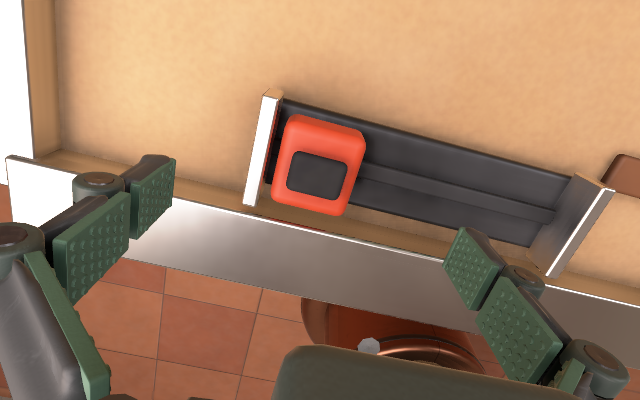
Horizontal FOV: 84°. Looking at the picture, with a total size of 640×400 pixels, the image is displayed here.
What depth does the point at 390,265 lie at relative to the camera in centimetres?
25.0

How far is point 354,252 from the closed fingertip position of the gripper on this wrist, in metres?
0.083

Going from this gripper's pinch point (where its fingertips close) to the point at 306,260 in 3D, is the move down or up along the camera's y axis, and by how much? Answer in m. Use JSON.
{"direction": "down", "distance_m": 0.035}

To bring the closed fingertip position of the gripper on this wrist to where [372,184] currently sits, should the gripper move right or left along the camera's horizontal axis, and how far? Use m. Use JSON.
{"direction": "right", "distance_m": 0.037}

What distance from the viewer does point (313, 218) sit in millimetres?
252

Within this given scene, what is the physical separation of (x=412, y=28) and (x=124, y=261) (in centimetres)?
126.5

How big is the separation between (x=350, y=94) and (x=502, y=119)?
0.103 meters

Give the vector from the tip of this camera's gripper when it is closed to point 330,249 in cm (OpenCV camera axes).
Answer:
(0.8, 2.7, 7.3)

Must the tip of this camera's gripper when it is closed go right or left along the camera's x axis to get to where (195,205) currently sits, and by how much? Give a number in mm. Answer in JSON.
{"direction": "left", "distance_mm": 81}

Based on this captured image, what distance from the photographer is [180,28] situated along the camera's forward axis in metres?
0.215

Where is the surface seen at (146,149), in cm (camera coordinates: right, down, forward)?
(-12.1, -3.5, 24.7)

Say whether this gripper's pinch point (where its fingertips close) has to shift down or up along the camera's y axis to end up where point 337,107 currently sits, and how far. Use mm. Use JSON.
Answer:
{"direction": "up", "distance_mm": 69}

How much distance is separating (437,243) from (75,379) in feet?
0.802

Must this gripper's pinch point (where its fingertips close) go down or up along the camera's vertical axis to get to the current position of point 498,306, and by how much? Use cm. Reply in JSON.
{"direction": "down", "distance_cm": 3.3}

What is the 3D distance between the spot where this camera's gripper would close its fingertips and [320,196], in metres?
0.032

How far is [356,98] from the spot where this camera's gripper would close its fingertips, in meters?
0.098

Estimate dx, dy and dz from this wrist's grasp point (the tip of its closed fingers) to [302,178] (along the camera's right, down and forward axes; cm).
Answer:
(-0.9, -2.0, 2.5)

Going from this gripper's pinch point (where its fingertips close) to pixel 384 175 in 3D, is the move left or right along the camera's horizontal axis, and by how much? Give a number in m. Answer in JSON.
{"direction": "right", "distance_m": 0.044}

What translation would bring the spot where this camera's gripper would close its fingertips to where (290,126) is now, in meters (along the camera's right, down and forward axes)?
(-0.015, -0.048, 0.022)

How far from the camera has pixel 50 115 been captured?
0.751ft
